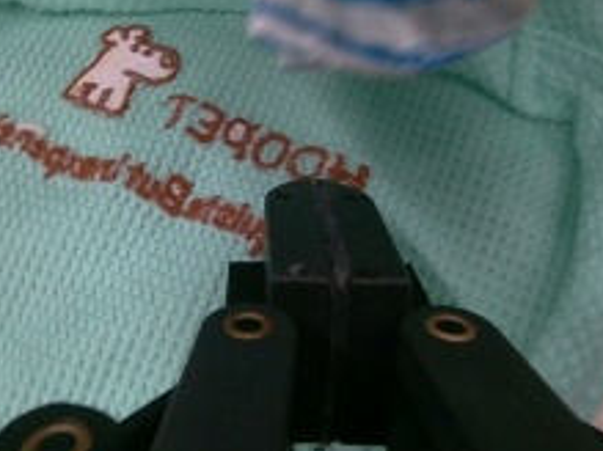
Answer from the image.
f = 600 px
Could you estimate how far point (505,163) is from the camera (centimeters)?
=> 12.4 cm
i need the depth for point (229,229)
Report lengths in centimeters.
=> 10.2 cm
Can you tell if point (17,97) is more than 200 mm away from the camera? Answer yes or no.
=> no
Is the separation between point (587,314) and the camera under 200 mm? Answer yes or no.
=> yes
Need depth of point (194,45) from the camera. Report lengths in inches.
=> 5.1 in
